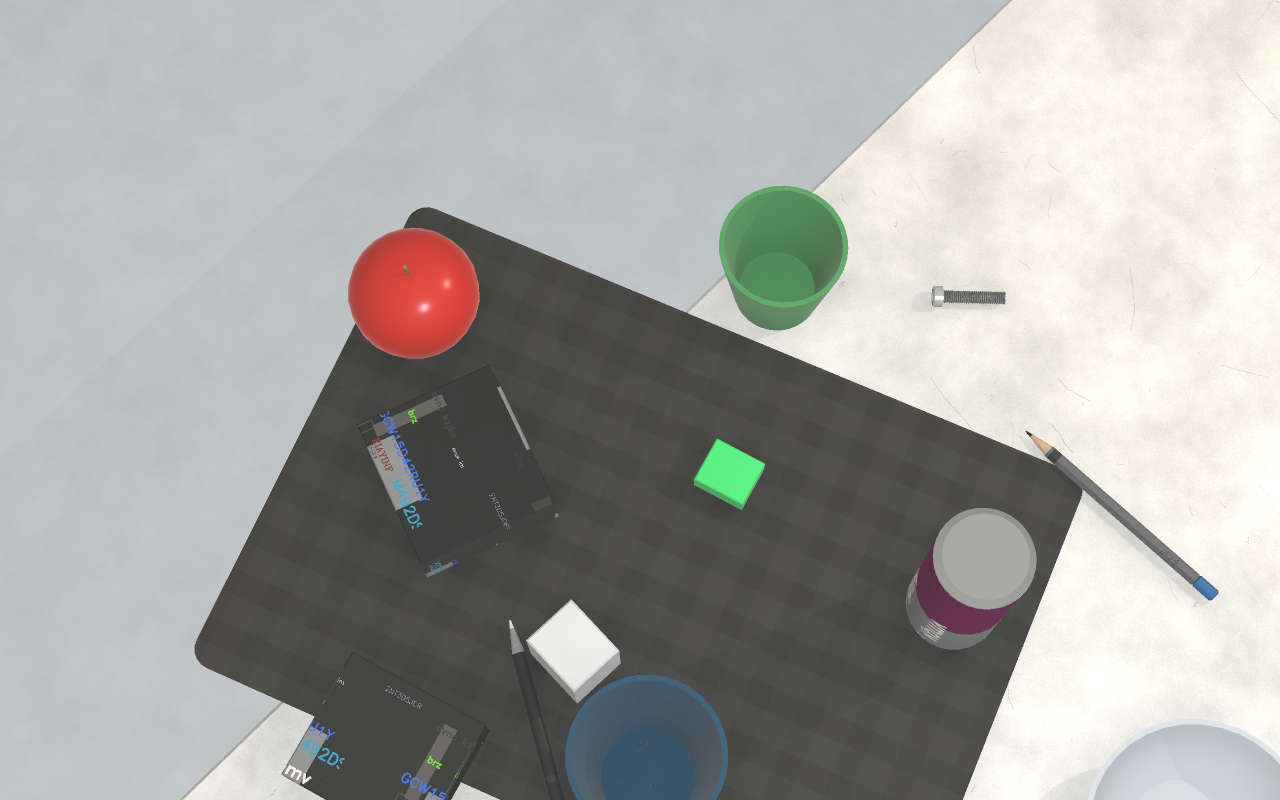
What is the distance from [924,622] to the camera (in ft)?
3.823

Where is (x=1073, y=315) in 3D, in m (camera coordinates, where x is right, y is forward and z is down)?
(0.259, 1.256, -0.050)

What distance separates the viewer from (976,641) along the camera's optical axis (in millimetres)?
1182

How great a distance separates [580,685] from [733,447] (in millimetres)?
169

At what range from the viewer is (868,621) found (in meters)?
1.204

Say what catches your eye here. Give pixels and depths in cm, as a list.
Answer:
- pencil (1126, 519): 121.4 cm
- bolt (966, 297): 125.0 cm

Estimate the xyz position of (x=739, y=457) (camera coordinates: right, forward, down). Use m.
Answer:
(0.057, 1.215, 0.033)

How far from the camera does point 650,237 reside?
211.2cm

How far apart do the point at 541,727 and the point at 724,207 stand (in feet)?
3.353

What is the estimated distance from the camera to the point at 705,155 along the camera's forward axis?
2136 millimetres

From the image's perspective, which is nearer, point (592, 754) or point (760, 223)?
point (592, 754)

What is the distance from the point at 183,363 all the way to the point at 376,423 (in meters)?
0.929

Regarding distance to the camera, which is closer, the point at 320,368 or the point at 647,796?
the point at 647,796

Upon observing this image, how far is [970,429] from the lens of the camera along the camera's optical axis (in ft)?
4.058

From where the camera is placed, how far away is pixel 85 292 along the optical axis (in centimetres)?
210.1

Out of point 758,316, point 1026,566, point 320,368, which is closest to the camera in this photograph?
point 1026,566

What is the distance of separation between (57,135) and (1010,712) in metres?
1.328

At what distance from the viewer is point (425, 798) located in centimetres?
115.0
